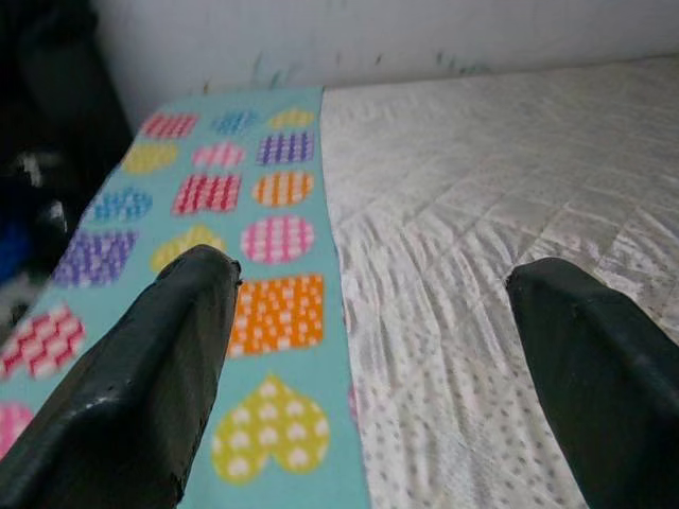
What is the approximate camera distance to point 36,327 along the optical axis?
63.6 centimetres

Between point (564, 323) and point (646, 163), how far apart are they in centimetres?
98.3

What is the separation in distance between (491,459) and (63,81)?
1.173 metres

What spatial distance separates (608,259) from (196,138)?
0.919 meters

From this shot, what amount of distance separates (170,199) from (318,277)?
394 mm

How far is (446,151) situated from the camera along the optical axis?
37.75 inches

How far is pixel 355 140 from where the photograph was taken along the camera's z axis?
3.391ft

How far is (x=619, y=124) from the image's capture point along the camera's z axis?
100.1 cm

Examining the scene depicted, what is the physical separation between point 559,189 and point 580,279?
823 millimetres

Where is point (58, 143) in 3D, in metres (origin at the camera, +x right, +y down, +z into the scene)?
(-0.670, -0.257, 1.036)

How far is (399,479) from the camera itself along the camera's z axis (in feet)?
1.424

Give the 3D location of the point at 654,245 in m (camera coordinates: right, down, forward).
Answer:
(0.488, -0.009, 0.672)

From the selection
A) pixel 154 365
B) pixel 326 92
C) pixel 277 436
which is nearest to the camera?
pixel 154 365

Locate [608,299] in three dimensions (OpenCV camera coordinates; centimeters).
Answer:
(4.7, 0.8, 7.6)

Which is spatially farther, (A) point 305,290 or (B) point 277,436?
(A) point 305,290

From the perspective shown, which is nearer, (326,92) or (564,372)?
(564,372)

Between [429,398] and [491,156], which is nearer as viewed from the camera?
[429,398]

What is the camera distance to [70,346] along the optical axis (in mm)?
603

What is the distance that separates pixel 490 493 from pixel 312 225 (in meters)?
0.496

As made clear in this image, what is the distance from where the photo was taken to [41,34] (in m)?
0.890

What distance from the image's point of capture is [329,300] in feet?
2.078

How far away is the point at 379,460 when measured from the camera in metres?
0.450

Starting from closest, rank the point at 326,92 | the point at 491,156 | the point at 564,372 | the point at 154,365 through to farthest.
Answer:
the point at 154,365
the point at 564,372
the point at 491,156
the point at 326,92
